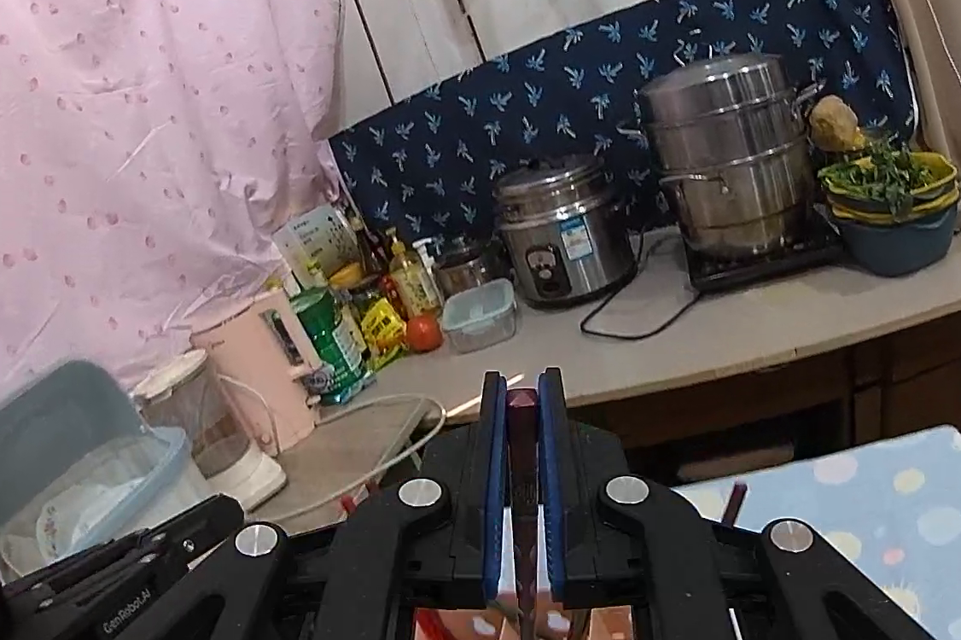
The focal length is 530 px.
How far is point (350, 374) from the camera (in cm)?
95.6
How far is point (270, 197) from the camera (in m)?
1.140
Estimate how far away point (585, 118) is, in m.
1.173
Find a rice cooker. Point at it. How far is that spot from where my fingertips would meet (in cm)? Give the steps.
Where the fingertips would meet: at (528, 404), depth ≈ 12.9 cm
Rice cooker: at (561, 222), depth ≈ 97.4 cm
Forward = object depth - fingertip depth = 97.4 - 12.9 = 84.5 cm
Right of the fingertips ≈ 6.6 cm
Down from the fingertips ≈ -10.4 cm
Distance = √(forward² + right² + down²) = √(84.5² + 6.6² + (-10.4)²) = 85.4 cm
